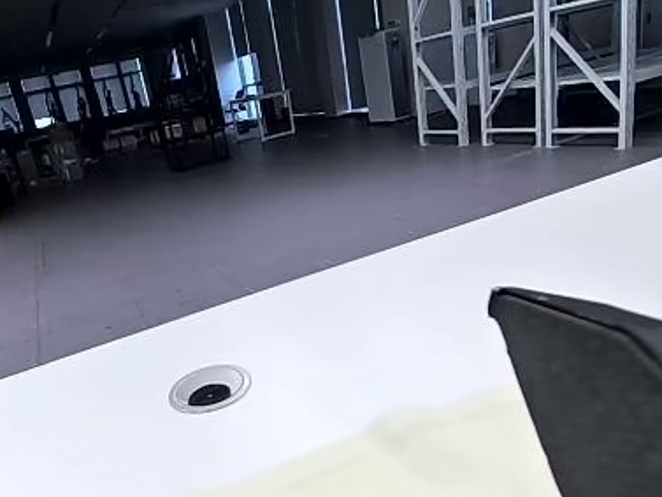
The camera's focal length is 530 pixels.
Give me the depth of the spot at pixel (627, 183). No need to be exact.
727 mm.
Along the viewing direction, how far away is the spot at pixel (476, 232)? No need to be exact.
639 mm.
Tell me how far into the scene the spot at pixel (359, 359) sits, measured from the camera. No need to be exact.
414 mm.
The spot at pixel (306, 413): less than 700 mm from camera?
Yes.
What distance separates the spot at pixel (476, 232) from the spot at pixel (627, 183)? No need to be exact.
231 mm.
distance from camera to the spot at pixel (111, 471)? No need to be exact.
319 mm.
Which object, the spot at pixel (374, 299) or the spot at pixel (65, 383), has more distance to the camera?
The spot at pixel (374, 299).
